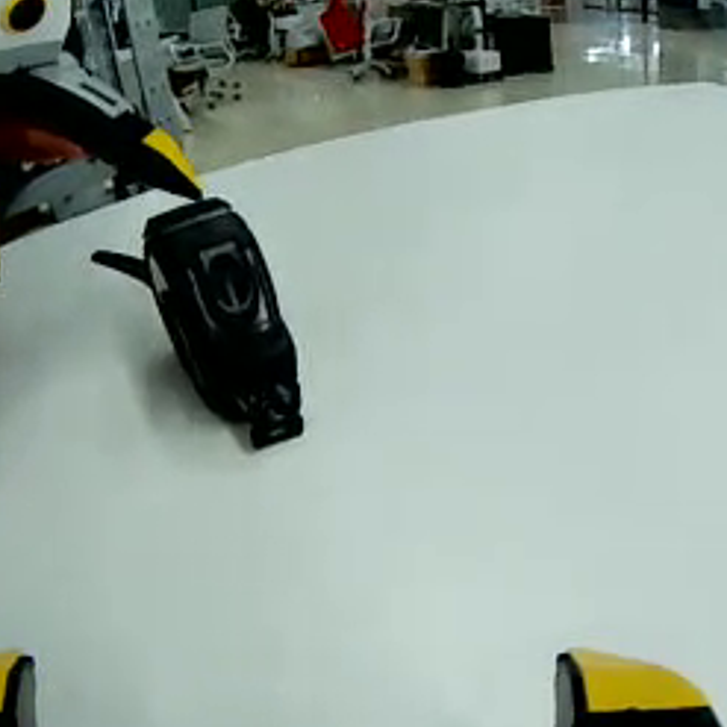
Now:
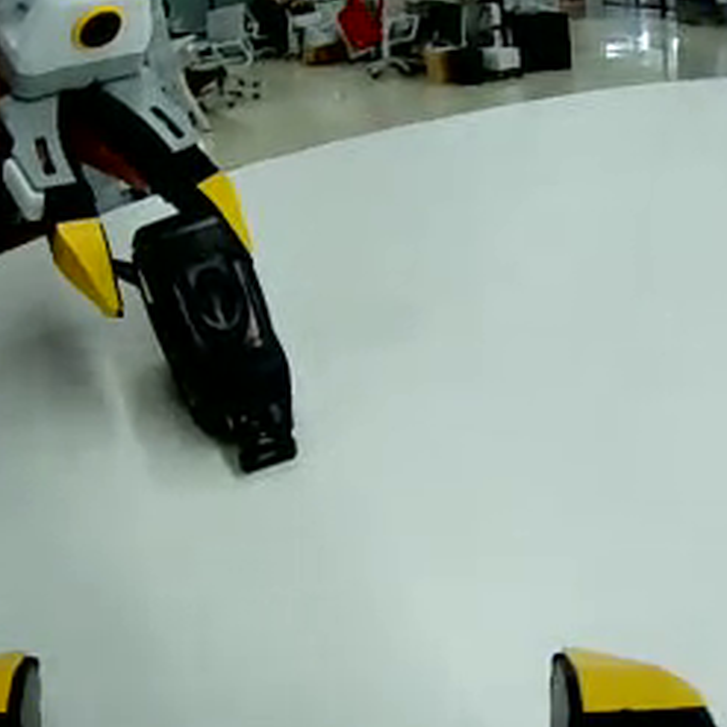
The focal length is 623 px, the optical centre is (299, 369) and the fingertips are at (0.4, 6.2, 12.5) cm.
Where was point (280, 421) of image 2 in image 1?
[289, 401]
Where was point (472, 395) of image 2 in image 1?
[469, 380]
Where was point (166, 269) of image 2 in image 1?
[178, 256]
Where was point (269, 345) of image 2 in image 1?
[276, 329]
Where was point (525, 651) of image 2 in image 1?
[520, 649]
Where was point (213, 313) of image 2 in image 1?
[227, 297]
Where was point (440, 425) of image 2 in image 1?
[439, 407]
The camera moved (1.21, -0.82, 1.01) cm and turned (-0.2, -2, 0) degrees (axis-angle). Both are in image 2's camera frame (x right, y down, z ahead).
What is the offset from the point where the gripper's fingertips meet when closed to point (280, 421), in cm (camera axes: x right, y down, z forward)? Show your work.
In image 1: (289, 401)
Lens distortion: small
Without the rotation = (289, 401) rotated by (0.2, 2, 0) degrees = (311, 399)
Disparity in x = 311 - 280 = 31 px
Pixels from centre = 311 - 299 = 12 px
Depth = (focal length × move right - pixels from centre × move ahead) / disparity = (623 × 1.21 - 12 × 1.01) / 31 = (753.83 - 12.12) / 31 = 741.71 / 31 = 23.9 cm
Right of the camera = (x - centre x) × depth / focal length = (280 - 299) × 23.9 / 623 = -0.7 cm
Down from the camera = (y - centre y) × depth / focal length = (421 - 369) × 23.9 / 623 = 2.0 cm
Offset = (right, down, depth) - fingertips = (-0.7, 2.0, 23.9) - (0.4, 6.2, 12.5) = (-1.1, -4.2, 11.4) cm
Between the fingers? no
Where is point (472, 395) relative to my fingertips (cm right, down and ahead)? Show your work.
In image 1: (469, 380)
Lens distortion: small
Without the rotation = (469, 380) rotated by (0.2, 2, 0) degrees = (493, 378)
Disparity in x = 493 - 472 = 21 px
Pixels from centre = 493 - 299 = 194 px
Depth = (focal length × move right - pixels from centre × move ahead) / disparity = (623 × 1.21 - 194 × 1.01) / 21 = (753.83 - 195.94) / 21 = 557.89 / 21 = 26.6 cm
Right of the camera ≈ 7.6 cm
Down from the camera ≈ 1.2 cm
Offset = (right, down, depth) - fingertips = (7.6, 1.2, 26.6) - (0.4, 6.2, 12.5) = (7.2, -5.0, 14.1) cm
Between the fingers? no
